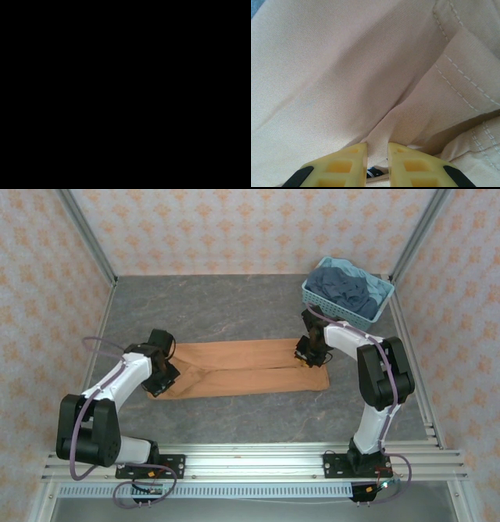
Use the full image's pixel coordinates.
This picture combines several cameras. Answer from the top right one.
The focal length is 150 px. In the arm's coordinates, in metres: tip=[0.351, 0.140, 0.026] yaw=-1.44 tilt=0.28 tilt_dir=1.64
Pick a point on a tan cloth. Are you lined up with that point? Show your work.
Tan cloth: at (348, 70)
Where the gripper would land: (379, 145)
Error right in the picture ~ -0.020 m
Error up in the picture ~ 0.046 m
Picture right, in the arm's axes = (cos(yaw), sin(yaw)) = (cos(-1.44), sin(-1.44)) = (0.130, -0.991)
Picture up, in the arm's axes = (-sin(yaw), cos(yaw)) = (0.991, 0.130)
Move = error right * picture right + error up * picture up = -0.020 * (0.130, -0.991) + 0.046 * (0.991, 0.130) = (0.043, 0.026) m
Goal = tip + move = (0.351, 0.140) + (0.043, 0.026) = (0.394, 0.166) m
Length of the move = sqrt(0.043**2 + 0.026**2) = 0.050 m
Lined up (within 0.02 m)? 0.050 >= 0.02, so no
